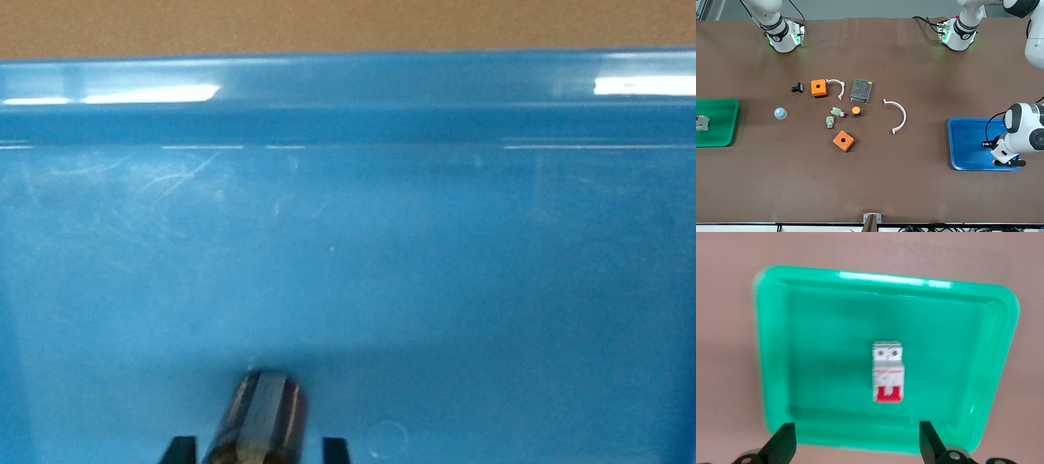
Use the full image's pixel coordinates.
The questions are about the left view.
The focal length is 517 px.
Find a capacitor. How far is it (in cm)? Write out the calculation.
Position in the image: (255, 448)
Opposite edges: (214, 440), (300, 451)
Size in the image = sqrt((300 - 214)**2 + (451 - 440)**2) = 87 px
Real size ~ 2.6 cm
Distance = focal length * real size / size in the image = 517 * 2.6 / 87 = 15.5 cm
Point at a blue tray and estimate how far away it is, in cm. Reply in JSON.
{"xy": [458, 271], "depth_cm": 17.5}
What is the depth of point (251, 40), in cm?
16.0
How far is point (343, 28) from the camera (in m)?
0.157
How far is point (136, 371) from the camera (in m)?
0.196
